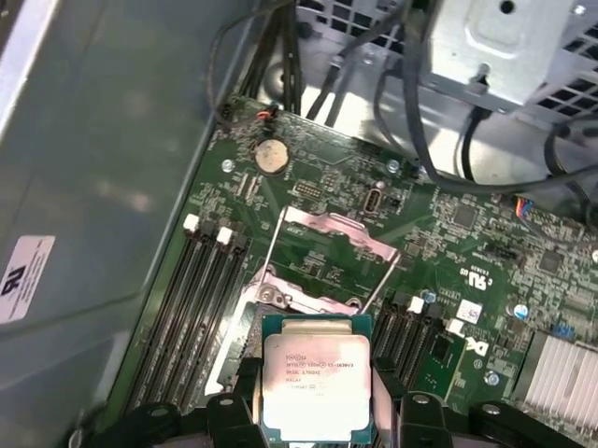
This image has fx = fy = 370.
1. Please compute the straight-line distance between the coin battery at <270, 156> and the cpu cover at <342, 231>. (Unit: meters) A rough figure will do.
0.06 m
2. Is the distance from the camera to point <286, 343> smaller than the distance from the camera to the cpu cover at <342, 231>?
yes
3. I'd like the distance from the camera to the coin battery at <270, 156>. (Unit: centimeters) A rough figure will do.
22 cm
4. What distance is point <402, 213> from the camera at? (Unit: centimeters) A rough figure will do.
23 cm
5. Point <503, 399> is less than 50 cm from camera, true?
yes
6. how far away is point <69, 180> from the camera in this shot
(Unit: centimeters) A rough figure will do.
12 cm
